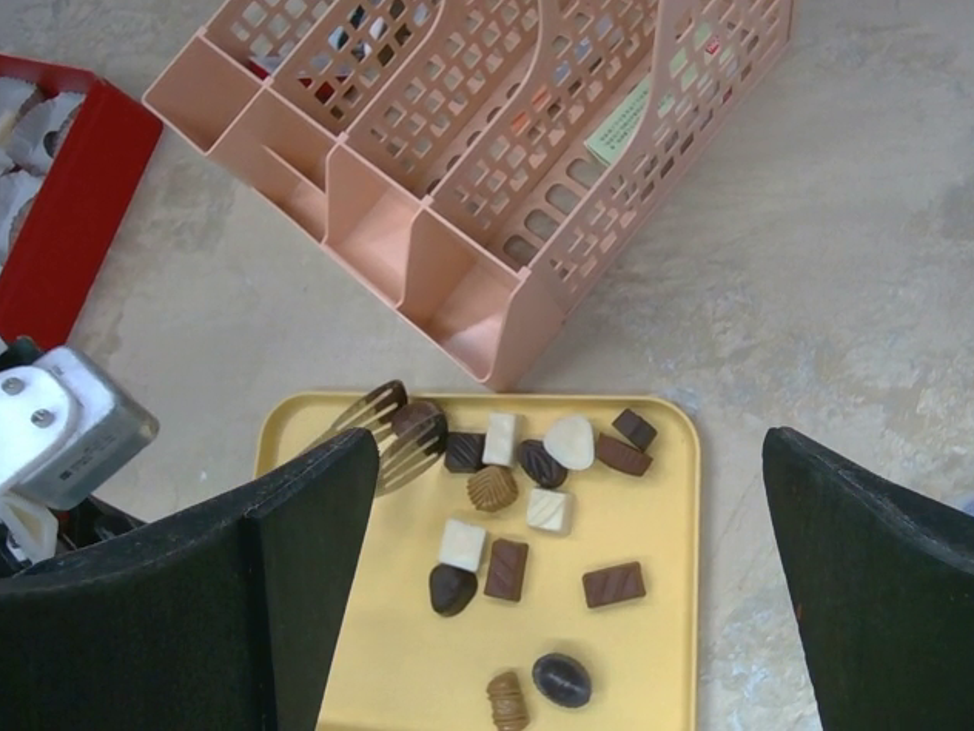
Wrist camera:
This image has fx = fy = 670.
is the yellow tray at (419, 660) left or right of the caramel chocolate at (623, 457) in this picture?
left
Picture-wise, does getting the yellow tray at (419, 660) to the caramel chocolate at (623, 457) require moving it down or up?
up
Would going 0.06 m forward take the gripper's fingertips beyond the yellow tray at (419, 660)?
yes
